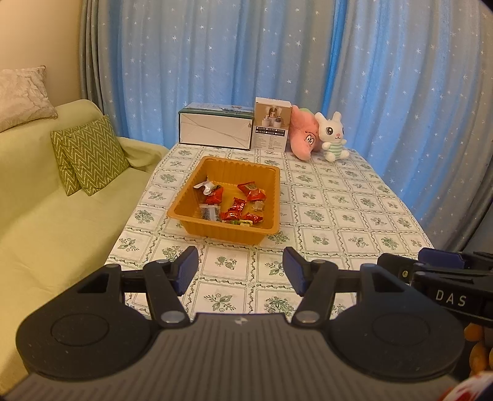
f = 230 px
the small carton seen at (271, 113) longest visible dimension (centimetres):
19.7
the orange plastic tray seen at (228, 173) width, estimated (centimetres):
21.6
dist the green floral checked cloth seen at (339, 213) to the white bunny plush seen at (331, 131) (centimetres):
36.5
